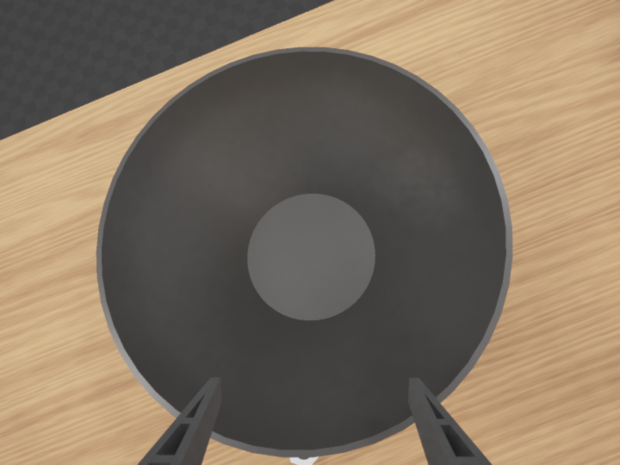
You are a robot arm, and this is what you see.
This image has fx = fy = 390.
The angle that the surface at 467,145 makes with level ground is 68°.
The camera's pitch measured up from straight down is 15°.
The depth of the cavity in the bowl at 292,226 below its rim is 0.078 m.
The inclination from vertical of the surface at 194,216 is 39°.
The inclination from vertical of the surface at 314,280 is 90°.
